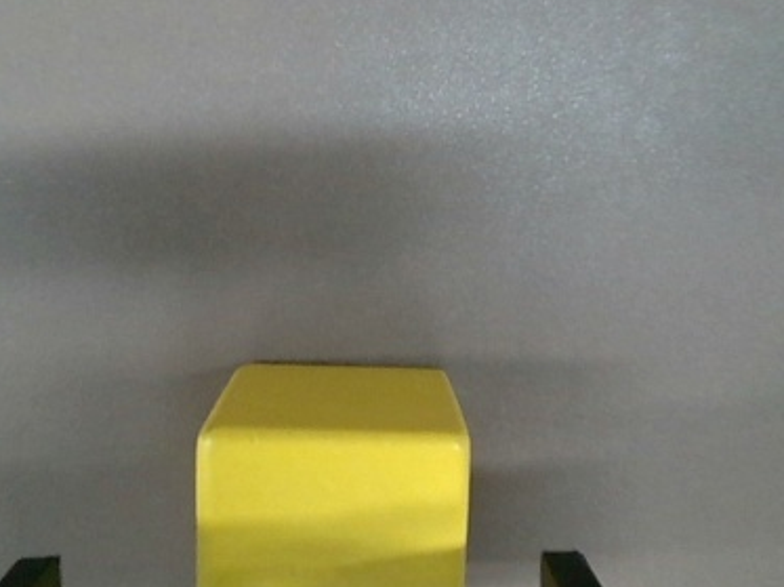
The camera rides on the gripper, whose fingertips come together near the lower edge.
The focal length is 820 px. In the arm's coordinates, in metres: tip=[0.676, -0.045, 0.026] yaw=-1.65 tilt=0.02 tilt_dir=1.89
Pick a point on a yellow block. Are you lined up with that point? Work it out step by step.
Yellow block: pixel (331, 468)
Going straight down, the gripper lands at: (302, 568)
Error right in the image ≈ 0.007 m
Error up in the image ≈ 0.026 m
Image right, in the arm's axes = (cos(yaw), sin(yaw)) = (cos(-1.65), sin(-1.65)) = (-0.079, -0.997)
Image up, in the arm's axes = (-sin(yaw), cos(yaw)) = (0.997, -0.079)
Move = error right · image right + error up · image up = 0.007 · (-0.079, -0.997) + 0.026 · (0.997, -0.079) = (0.025, -0.009) m
Goal = tip + move = (0.676, -0.045) + (0.025, -0.009) = (0.701, -0.054) m
Distance to move = √(0.025² + (-0.009)²) = 0.027 m
Lined up (within 0.02 m)? 0.027 ≥ 0.02, so no
